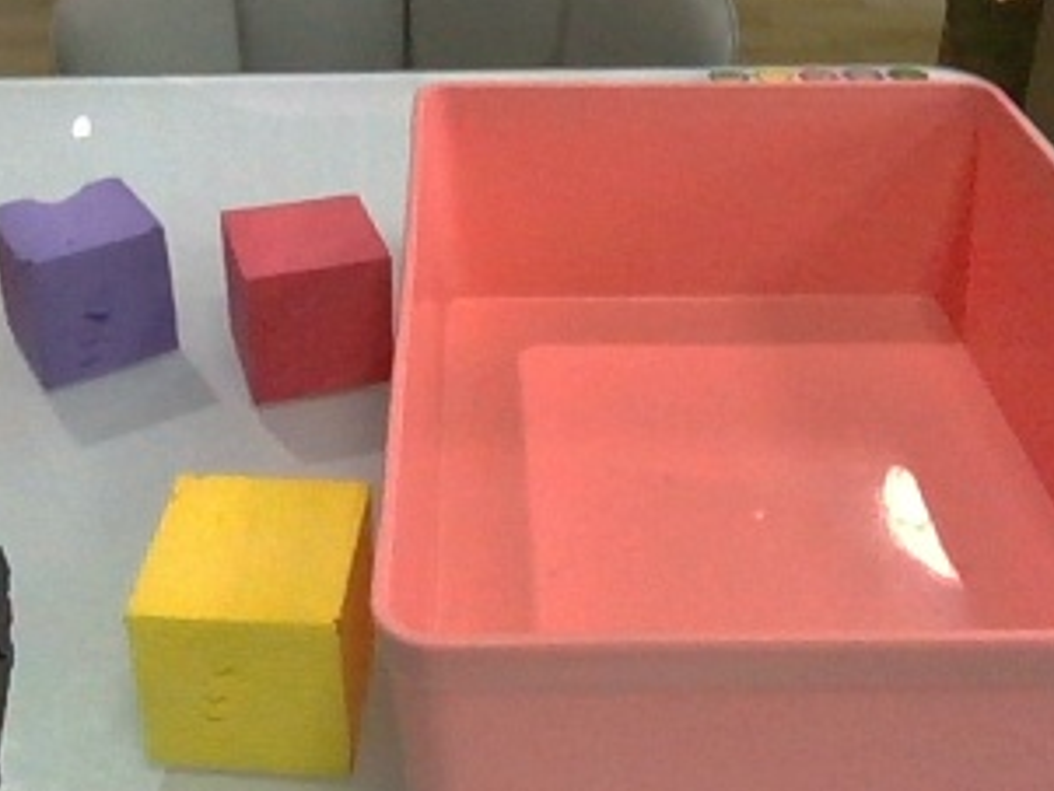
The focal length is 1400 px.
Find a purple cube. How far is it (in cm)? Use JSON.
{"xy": [85, 281], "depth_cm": 56.6}
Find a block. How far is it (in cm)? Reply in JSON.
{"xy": [250, 603], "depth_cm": 38.1}
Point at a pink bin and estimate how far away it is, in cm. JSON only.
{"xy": [810, 449], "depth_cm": 53.8}
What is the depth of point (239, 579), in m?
0.389
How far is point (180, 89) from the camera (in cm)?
86.0
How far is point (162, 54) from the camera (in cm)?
101.5
